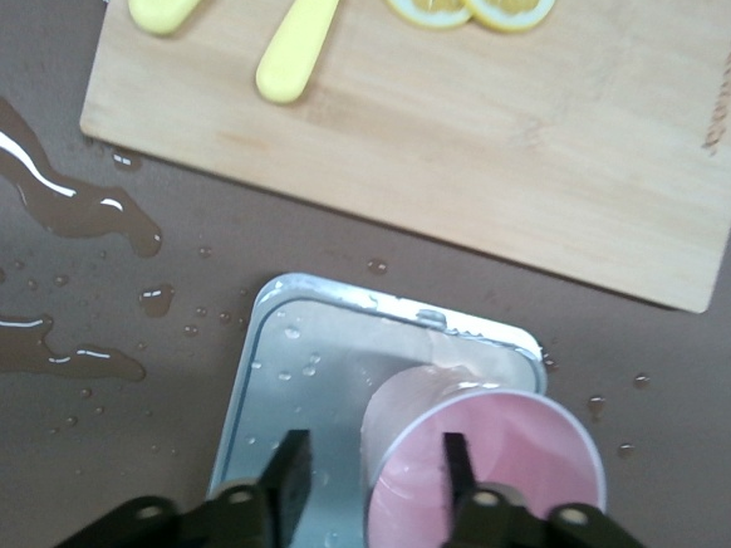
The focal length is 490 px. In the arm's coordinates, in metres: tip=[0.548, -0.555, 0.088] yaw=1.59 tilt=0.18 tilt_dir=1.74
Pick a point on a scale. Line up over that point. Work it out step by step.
Scale: pixel (303, 363)
Spot straight below the gripper: (375, 476)
Offset right in the picture ≈ -0.024 m
Offset up in the picture ≈ 0.028 m
Picture right, in the arm's axes = (cos(yaw), sin(yaw)) = (cos(1.59), sin(1.59)) = (-0.019, 1.000)
Picture up, in the arm's axes = (-sin(yaw), cos(yaw)) = (-1.000, -0.019)
Move = offset right × picture right + offset up × picture up = -0.024 × (-0.019, 1.000) + 0.028 × (-1.000, -0.019) = (-0.028, -0.025) m
Target = tip + move = (0.548, -0.555) + (-0.028, -0.025) = (0.520, -0.580) m
Length of the move = √((-0.028)² + (-0.025)²) = 0.038 m
Already lined up (within 0.02 m)? 0.038 ≥ 0.02, so no
